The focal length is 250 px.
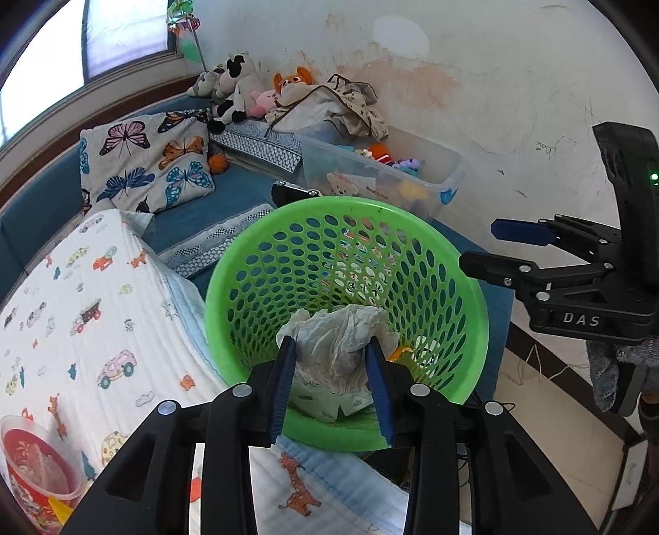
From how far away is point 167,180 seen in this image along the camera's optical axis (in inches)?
29.46

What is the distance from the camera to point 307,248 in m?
0.333

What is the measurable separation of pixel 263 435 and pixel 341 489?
0.116 m

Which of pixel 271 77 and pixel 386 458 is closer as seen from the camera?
pixel 386 458

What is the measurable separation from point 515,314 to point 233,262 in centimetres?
102.0

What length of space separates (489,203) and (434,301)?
1.928 ft

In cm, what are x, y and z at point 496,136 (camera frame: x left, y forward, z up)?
(-48.0, 52.0, 41.2)

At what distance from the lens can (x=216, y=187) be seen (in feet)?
2.854

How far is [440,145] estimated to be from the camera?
2.132 ft

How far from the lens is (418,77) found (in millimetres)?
546

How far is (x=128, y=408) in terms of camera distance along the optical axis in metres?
0.137

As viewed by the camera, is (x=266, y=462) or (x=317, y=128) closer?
(x=266, y=462)

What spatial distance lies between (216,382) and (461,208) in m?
0.834

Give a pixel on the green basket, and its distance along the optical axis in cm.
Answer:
(447, 269), 27.0 cm

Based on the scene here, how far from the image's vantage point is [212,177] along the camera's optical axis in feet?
3.011

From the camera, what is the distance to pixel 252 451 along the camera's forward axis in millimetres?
137

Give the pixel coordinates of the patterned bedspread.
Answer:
(82, 312)

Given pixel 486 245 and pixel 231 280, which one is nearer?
pixel 231 280

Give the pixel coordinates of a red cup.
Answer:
(34,468)

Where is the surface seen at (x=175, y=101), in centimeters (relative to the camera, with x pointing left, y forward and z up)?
(70.3, 78.0, 81.8)
